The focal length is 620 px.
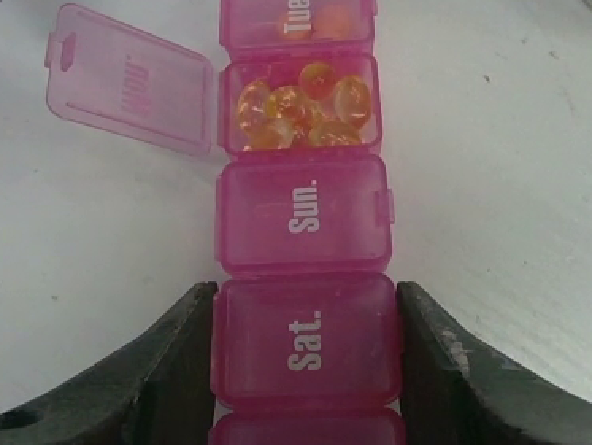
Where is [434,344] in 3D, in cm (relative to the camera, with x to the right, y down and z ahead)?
(2.3, 2.0, 10.3)

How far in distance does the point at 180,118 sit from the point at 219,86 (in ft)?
0.045

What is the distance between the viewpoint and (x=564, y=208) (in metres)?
0.158

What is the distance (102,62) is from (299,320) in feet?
0.229

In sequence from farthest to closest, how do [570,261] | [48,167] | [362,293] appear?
1. [48,167]
2. [570,261]
3. [362,293]

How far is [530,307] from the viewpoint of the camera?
150 mm

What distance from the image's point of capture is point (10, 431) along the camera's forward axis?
2.72 inches

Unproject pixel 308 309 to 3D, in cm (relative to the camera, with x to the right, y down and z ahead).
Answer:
(0.3, 1.8, 13.2)

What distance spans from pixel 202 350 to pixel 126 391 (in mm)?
34

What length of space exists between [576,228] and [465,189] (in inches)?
1.17

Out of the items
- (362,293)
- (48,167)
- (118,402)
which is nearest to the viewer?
(118,402)

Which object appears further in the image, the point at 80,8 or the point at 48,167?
the point at 48,167

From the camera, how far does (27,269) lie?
164 millimetres

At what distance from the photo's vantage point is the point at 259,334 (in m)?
0.131

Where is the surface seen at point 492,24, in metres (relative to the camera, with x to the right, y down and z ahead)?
(0.057, -0.058, 0.178)

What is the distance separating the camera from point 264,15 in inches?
6.22

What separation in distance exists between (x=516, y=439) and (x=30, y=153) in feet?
0.508

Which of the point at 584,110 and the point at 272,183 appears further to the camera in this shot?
the point at 584,110

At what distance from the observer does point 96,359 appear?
155 millimetres

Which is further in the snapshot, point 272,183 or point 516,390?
point 272,183

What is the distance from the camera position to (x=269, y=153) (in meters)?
0.147

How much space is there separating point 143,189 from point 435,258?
0.261 feet

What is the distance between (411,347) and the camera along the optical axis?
0.120 m
